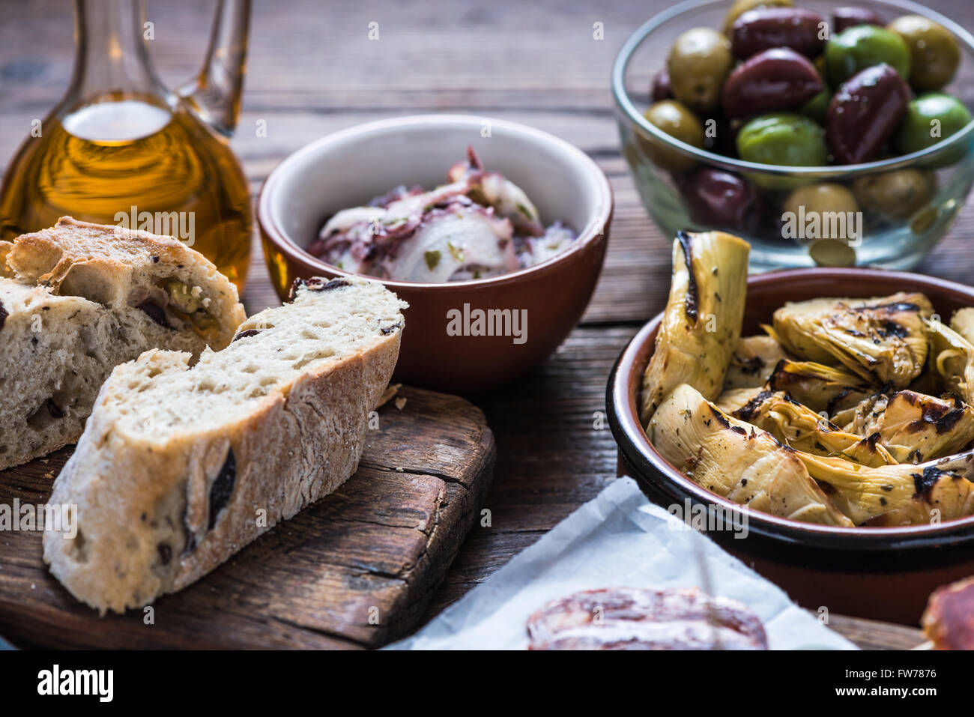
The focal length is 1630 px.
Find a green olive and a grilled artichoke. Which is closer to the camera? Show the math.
Green olive: pixel (782, 141), depth ~ 54.5 cm
Grilled artichoke: pixel (736, 460), depth ~ 44.6 cm
Compare the depths: 44.6 < 54.5
Closer to the camera: grilled artichoke
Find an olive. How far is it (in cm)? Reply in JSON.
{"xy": [866, 114], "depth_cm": 54.1}
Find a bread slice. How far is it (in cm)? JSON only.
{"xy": [222, 442], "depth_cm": 43.0}
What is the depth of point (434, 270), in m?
0.52
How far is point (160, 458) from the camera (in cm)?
41.9
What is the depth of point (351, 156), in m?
0.58
